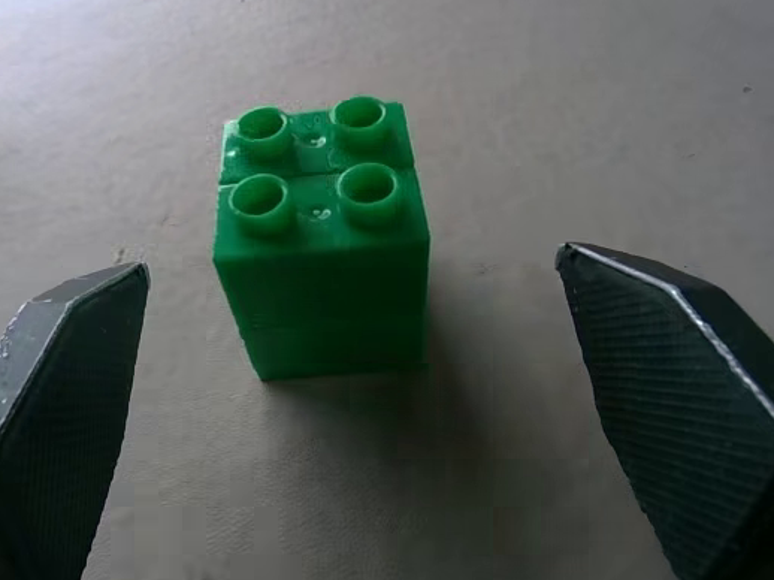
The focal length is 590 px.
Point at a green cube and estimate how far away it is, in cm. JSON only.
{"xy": [320, 238], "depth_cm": 9.2}
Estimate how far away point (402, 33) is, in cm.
19.0
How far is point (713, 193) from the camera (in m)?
0.13
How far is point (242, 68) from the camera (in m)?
0.19
